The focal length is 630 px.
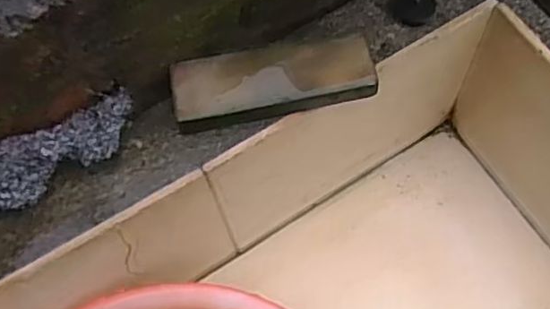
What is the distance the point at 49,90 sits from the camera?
0.43 meters

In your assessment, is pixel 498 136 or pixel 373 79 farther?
pixel 498 136

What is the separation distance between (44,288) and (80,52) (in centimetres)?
19.4

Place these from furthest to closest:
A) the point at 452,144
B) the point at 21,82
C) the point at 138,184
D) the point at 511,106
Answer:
1. the point at 452,144
2. the point at 511,106
3. the point at 138,184
4. the point at 21,82

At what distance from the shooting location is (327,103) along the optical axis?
0.47 metres

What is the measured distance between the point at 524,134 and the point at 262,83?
273 millimetres

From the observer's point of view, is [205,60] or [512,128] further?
[512,128]

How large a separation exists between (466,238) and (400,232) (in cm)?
6.7

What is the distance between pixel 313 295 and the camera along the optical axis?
2.059 ft

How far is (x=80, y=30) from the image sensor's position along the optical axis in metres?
0.40

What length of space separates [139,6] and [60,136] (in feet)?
0.35

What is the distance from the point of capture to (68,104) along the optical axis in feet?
1.49

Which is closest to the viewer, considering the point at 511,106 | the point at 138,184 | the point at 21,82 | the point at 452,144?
the point at 21,82

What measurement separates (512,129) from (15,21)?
43.4 centimetres

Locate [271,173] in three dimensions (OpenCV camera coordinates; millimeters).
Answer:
(-2, 16, 530)

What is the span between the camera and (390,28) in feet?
1.64

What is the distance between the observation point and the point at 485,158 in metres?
0.64

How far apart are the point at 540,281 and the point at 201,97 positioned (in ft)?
1.27

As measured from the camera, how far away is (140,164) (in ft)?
1.52

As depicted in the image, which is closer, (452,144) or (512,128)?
(512,128)

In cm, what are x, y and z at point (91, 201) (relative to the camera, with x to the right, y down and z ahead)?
(-12.8, 3.3, 45.6)

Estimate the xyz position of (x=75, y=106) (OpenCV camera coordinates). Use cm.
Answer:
(-13.9, -3.4, 45.7)

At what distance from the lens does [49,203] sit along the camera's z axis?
0.45m
